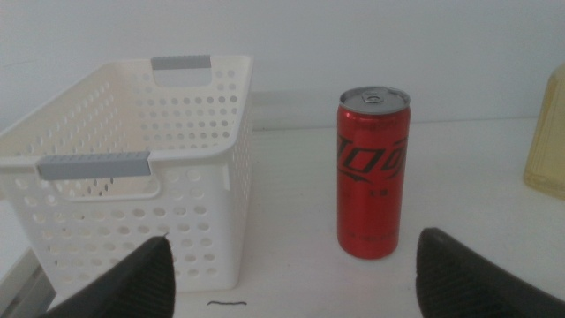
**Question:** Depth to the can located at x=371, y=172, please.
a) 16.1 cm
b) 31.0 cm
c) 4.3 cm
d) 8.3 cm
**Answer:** b

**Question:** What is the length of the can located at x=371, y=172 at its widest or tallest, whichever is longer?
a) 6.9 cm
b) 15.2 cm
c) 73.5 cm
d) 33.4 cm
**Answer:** b

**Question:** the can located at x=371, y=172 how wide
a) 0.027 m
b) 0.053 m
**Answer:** b

